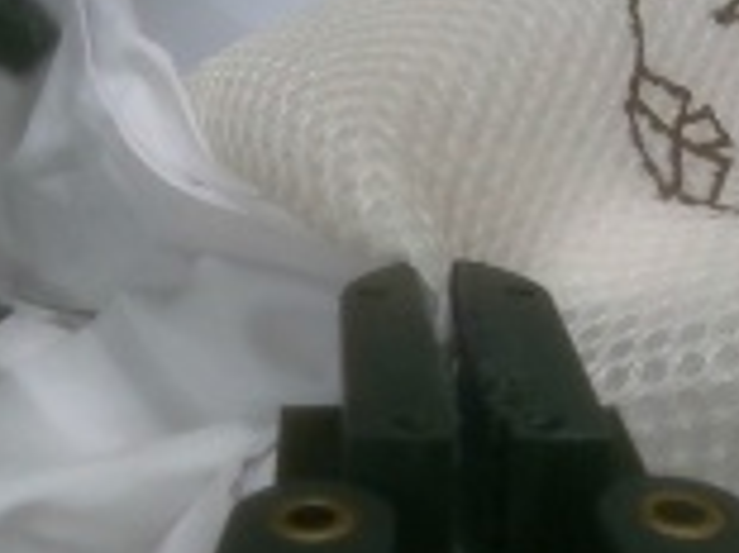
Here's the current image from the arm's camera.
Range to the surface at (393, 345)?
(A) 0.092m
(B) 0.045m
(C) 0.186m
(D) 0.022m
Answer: A
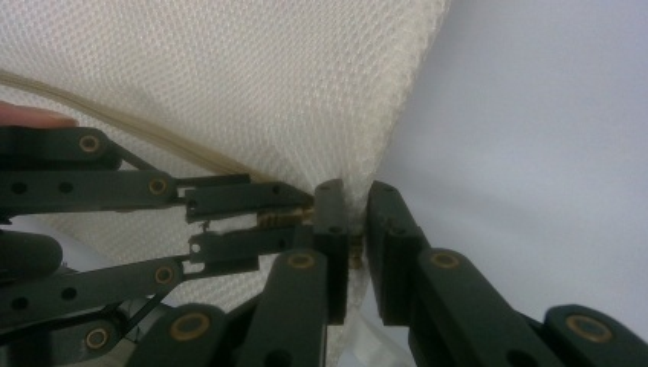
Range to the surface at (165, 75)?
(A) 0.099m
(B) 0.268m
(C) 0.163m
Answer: C
